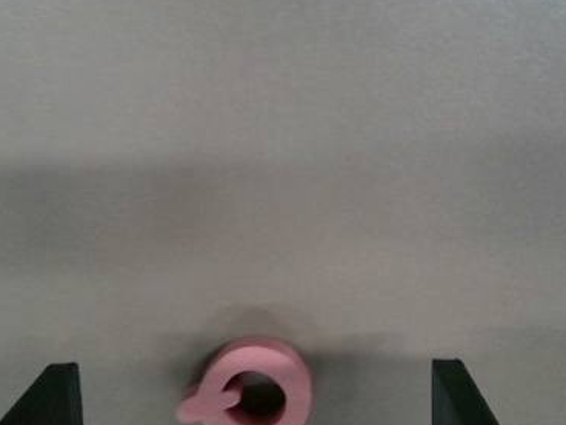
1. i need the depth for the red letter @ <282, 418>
0.180 metres
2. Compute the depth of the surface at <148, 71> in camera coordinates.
0.165 metres
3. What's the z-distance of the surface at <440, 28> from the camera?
0.161 metres
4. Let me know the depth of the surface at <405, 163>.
0.170 metres
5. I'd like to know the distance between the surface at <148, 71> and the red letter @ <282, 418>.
0.107 metres
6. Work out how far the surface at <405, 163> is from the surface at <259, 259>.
0.051 metres
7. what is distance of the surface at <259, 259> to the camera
0.178 metres
